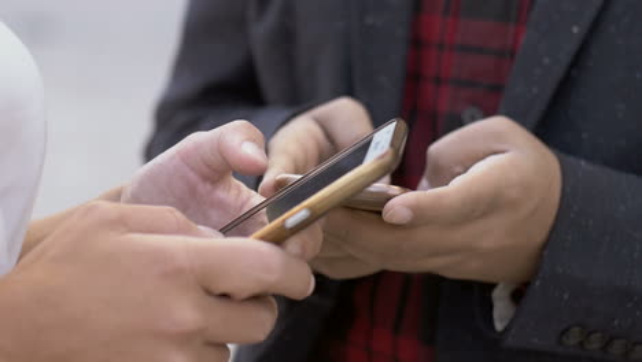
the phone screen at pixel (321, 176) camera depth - 47 cm.
